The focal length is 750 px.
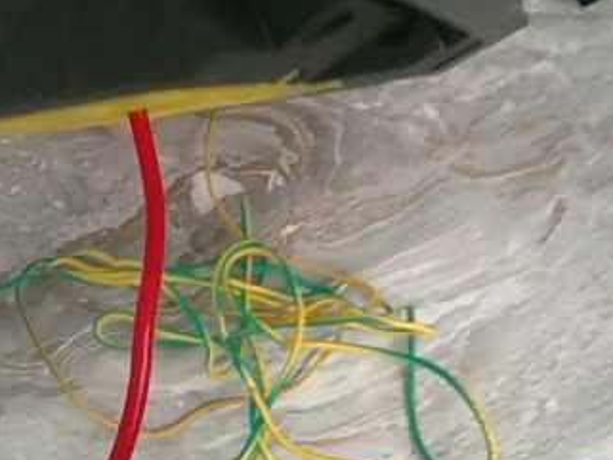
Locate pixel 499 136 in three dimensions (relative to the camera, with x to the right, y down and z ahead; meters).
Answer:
(0.086, -0.042, 0.342)

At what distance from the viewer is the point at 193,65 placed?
0.069 metres

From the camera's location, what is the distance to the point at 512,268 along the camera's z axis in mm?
325

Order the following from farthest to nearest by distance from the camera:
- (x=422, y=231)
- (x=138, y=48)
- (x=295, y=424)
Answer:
(x=422, y=231) → (x=295, y=424) → (x=138, y=48)

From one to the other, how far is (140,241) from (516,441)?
17.2 cm

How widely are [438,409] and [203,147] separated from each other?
0.477ft

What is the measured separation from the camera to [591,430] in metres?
0.310

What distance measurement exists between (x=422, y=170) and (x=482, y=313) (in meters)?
0.066

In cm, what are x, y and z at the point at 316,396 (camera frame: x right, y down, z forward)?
(0.3, 6.6, 29.9)

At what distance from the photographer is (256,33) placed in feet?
0.237

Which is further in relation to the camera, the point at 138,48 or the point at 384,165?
the point at 384,165

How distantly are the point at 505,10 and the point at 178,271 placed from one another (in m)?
0.238

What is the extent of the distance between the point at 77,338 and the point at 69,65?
23.6 cm

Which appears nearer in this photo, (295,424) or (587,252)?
(295,424)

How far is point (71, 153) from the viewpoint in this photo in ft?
1.027

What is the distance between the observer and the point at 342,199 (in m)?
0.324

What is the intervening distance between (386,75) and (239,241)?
0.218m

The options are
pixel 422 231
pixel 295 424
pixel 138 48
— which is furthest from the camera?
pixel 422 231

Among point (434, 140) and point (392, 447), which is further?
point (434, 140)

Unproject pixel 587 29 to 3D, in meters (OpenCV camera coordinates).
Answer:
(0.132, -0.095, 0.363)

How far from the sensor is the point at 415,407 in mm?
303

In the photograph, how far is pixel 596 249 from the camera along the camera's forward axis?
13.09 inches

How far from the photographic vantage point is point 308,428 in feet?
0.970
